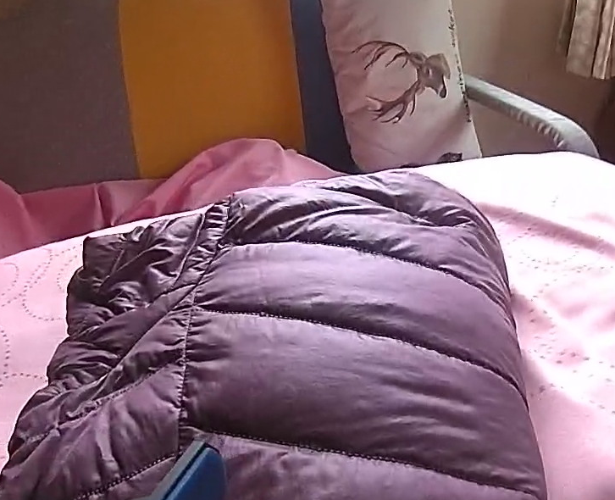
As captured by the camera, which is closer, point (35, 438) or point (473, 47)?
point (35, 438)

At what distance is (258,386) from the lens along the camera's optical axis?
7.70 inches

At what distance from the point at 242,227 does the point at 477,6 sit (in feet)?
4.77

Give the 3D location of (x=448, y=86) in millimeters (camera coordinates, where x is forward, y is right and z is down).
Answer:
(1089, 297, -368)

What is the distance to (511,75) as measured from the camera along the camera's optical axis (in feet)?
5.09

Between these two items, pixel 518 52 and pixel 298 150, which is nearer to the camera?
pixel 298 150

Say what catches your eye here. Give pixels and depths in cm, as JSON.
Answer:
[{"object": "folded purple jacket", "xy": [335, 363], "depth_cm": 20.3}]

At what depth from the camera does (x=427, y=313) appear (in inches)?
9.25

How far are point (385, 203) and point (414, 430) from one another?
189 mm

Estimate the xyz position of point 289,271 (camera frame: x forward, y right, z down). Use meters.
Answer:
(0.259, -0.009, 0.011)

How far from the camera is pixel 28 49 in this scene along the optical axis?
1.01m

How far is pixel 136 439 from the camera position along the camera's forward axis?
0.600 feet

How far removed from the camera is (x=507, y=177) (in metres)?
0.58

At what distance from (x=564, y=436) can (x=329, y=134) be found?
3.253 feet

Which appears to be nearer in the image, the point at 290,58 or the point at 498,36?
the point at 290,58

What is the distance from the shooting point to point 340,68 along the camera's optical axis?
1.08 meters

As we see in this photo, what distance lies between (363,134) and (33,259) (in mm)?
743

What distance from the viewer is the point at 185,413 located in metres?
0.19
